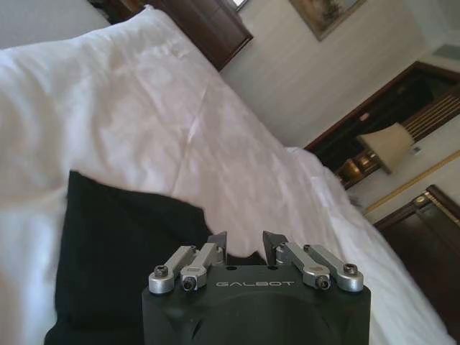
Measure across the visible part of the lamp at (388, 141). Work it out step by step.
True span ≈ 32.0 cm
Edges: (375, 154), (404, 128)
Span in the image = sqrt((404 - 375)^2 + (154 - 128)^2) = 39 px
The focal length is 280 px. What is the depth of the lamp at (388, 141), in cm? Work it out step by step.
Distance from the camera = focal length * true span / span in the image = 280 * 32.0 / 39 = 229.7 cm
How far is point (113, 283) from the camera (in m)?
0.257
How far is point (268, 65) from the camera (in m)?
3.291
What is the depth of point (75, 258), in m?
0.250
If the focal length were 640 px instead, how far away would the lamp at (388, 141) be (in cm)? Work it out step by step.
Distance from the camera = focal length * true span / span in the image = 640 * 32.0 / 39 = 525.1 cm
